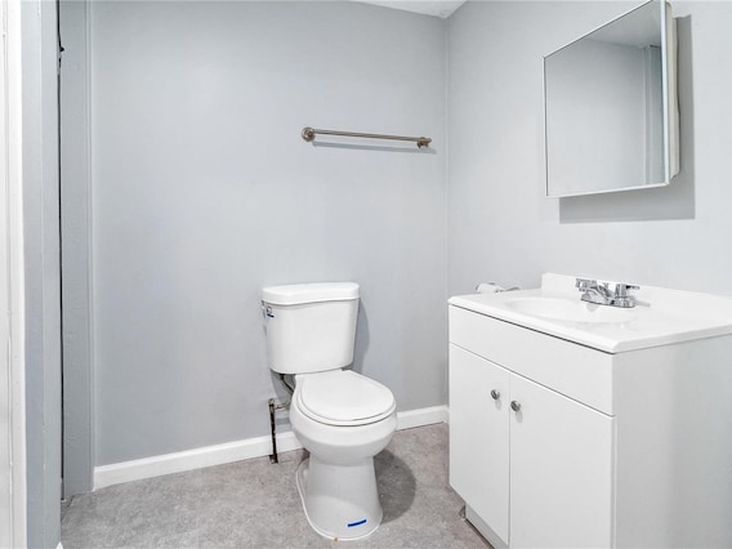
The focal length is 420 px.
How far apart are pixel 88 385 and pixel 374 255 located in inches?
53.2

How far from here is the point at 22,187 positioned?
0.95 metres

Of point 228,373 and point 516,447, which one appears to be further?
point 228,373

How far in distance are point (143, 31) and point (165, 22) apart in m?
0.10

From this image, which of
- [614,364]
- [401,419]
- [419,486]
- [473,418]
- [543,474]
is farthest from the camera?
[401,419]

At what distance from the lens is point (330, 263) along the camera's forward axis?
79.2 inches

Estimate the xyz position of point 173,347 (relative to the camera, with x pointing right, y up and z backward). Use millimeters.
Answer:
(-833, -314, -1779)

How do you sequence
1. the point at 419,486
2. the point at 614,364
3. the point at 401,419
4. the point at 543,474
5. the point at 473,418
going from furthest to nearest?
1. the point at 401,419
2. the point at 419,486
3. the point at 473,418
4. the point at 543,474
5. the point at 614,364

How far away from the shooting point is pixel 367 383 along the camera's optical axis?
164cm

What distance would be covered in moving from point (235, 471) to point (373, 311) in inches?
37.7

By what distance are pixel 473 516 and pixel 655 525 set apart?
625 mm

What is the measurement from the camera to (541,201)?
5.48 feet

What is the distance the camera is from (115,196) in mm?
1655

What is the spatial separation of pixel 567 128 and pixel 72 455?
2252 mm

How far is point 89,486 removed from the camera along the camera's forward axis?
1646mm

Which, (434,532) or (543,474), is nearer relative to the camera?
(543,474)

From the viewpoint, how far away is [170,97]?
67.3 inches

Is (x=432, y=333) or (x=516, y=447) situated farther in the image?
(x=432, y=333)

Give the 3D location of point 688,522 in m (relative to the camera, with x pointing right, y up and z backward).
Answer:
(0.77, -0.59, -1.04)

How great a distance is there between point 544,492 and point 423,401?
1173 mm

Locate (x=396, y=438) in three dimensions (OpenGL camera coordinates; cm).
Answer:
(15, -82, -211)

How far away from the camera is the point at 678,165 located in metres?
1.20

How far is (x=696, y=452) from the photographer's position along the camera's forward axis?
1038mm
